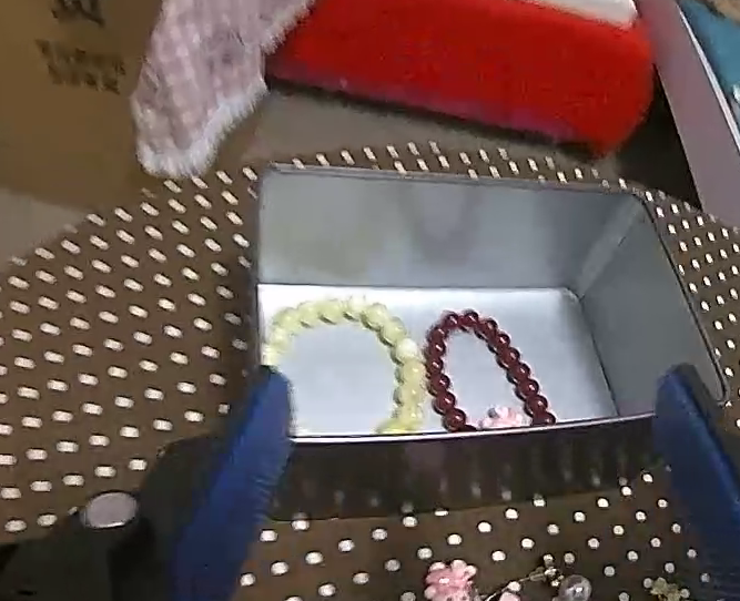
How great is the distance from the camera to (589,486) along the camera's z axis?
0.235m

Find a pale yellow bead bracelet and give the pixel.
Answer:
[355,348]

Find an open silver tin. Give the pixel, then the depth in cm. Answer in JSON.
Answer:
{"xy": [632, 260], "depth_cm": 24.9}

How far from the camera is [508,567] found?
0.223 m

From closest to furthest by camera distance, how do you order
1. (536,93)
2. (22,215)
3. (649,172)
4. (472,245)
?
(472,245) < (22,215) < (536,93) < (649,172)

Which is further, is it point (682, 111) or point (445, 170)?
point (682, 111)

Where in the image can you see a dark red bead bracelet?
(488,370)

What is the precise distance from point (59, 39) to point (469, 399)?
2.895ft

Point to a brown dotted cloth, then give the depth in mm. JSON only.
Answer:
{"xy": [33, 382], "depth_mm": 228}

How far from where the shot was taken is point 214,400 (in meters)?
0.241

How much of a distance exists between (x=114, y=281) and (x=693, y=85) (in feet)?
3.808

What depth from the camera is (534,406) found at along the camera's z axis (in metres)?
0.256

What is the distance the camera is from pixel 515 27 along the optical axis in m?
1.188

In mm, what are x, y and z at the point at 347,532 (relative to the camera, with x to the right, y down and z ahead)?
(-9, 78, 222)

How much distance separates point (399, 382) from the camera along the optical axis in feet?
0.830

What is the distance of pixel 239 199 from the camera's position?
29.6cm

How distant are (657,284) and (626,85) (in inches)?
46.57

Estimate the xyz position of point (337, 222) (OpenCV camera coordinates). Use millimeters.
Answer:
(-11, -27, 238)

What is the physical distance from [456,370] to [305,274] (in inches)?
2.69

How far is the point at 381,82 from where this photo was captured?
132.9cm

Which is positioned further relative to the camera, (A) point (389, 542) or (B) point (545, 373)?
(B) point (545, 373)
